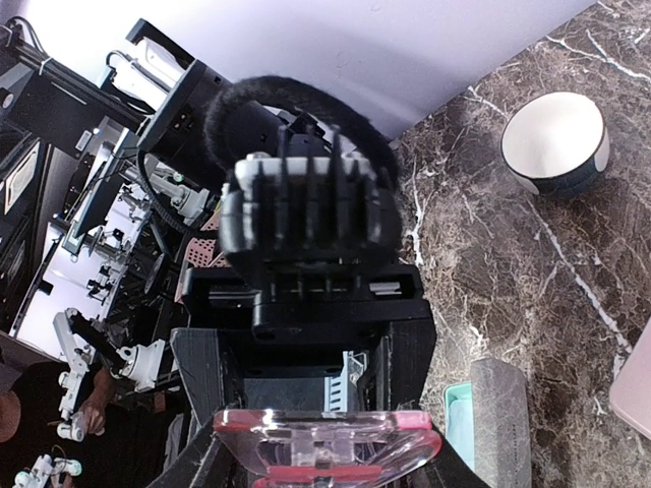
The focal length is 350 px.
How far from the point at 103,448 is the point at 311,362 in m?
1.06

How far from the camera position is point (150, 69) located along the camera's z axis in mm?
286

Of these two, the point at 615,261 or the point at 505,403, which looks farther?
the point at 615,261

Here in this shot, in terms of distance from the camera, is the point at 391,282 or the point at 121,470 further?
the point at 121,470

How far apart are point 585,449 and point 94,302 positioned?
12.320 ft

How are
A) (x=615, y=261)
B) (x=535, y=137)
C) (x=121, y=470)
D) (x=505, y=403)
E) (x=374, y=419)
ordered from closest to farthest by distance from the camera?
(x=374, y=419) < (x=505, y=403) < (x=615, y=261) < (x=535, y=137) < (x=121, y=470)

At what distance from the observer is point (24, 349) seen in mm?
2156

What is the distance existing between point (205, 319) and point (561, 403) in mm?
276

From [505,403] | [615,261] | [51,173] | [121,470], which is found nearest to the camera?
[505,403]

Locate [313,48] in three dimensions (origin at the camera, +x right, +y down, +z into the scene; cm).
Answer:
(-0.4, -32.6, 51.6)

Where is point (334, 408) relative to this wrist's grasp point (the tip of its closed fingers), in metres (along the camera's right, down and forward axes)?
(0.022, 0.148, 0.302)

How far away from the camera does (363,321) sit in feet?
0.41

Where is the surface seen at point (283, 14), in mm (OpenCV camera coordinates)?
(-52, -367, 473)

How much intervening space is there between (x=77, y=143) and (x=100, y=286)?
2.99m

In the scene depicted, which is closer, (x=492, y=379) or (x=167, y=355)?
(x=492, y=379)

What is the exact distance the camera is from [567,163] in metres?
0.24

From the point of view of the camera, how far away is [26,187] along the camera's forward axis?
317.5cm

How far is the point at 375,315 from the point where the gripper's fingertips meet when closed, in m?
0.05

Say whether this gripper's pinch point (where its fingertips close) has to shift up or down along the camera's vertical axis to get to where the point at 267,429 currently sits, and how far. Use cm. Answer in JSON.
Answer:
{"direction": "up", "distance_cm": 1.8}

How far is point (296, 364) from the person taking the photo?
159mm

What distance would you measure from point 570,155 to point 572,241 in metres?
0.08

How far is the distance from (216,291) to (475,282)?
292 mm

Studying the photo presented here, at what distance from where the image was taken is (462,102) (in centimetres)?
48.6

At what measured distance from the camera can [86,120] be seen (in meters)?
0.67

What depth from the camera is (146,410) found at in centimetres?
92.5

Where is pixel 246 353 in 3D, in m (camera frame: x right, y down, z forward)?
(-0.031, 0.049, 0.150)

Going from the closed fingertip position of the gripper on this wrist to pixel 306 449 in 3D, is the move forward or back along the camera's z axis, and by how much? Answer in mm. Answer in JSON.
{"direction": "back", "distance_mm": 37}
